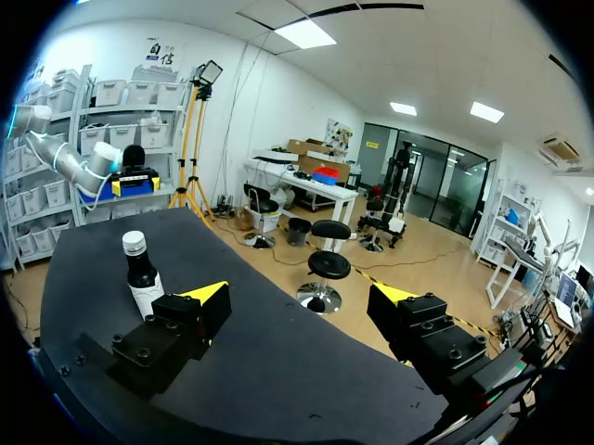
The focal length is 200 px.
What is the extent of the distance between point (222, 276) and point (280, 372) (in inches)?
11.65

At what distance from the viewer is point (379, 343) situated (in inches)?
42.58

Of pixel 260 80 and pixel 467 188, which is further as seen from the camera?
pixel 467 188

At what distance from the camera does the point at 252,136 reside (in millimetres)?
2521

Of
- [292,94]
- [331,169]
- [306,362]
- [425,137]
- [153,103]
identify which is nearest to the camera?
[306,362]

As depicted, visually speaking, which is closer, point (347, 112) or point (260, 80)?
point (260, 80)

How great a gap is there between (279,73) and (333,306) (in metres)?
3.062

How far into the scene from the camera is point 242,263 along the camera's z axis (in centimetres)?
54.4

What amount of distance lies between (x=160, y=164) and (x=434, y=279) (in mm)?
3413

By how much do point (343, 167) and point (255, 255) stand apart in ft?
6.833

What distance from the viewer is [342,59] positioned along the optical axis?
197.5 cm

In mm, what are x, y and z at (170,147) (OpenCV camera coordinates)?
(-1244, -696, 1445)

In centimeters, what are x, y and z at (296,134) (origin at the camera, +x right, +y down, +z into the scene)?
(-9.4, -147.1, 309.4)

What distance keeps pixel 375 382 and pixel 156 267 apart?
0.589m

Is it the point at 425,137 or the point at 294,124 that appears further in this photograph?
the point at 425,137

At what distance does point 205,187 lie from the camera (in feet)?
7.592

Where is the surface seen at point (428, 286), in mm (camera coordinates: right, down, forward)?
(1382, 717, 1732)

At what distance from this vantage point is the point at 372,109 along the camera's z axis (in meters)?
3.873

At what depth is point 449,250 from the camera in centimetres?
269.1

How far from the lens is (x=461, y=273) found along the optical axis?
6.606 ft

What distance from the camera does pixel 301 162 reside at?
291.7 cm

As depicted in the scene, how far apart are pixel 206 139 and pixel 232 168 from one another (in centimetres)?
58.1

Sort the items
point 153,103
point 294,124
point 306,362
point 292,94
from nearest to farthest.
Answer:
point 306,362, point 153,103, point 292,94, point 294,124
